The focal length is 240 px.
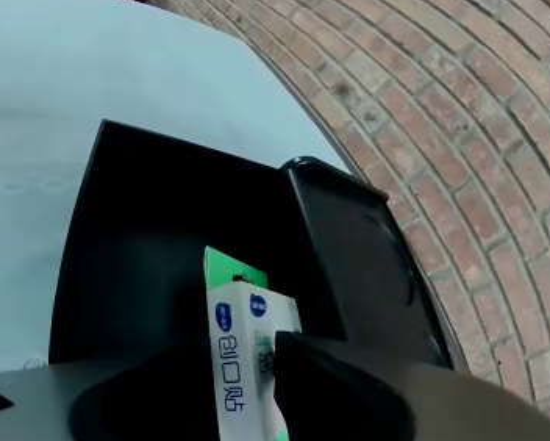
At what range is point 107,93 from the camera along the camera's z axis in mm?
187

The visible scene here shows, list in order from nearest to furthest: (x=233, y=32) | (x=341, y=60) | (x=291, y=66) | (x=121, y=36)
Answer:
(x=121, y=36), (x=341, y=60), (x=291, y=66), (x=233, y=32)

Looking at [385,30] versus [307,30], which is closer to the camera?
[385,30]

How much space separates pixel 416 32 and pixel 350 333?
549 mm

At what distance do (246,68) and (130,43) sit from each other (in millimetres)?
244

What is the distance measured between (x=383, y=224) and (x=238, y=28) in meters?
0.823

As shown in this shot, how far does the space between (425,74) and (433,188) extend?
217 mm

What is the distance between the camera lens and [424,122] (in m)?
0.393

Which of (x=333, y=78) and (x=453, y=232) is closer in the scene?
(x=453, y=232)

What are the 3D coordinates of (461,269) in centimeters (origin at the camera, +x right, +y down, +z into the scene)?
(34.6, 9.0, 37.9)

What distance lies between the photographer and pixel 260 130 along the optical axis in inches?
12.74

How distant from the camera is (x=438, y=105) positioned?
37.0 centimetres

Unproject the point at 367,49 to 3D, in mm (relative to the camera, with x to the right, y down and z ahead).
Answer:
(207, -364, 430)

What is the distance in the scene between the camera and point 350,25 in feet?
1.446

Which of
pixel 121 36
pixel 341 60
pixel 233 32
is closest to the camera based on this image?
pixel 121 36

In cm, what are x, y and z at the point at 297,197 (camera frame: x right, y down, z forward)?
(1.4, -1.4, 14.6)

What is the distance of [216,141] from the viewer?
0.252 meters

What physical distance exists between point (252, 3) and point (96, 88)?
0.724m

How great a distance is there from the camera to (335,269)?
0.426ft

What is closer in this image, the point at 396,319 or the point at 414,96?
the point at 396,319

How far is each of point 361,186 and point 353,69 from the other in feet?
1.339

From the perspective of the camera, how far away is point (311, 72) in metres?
0.525

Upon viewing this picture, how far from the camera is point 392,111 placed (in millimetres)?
427
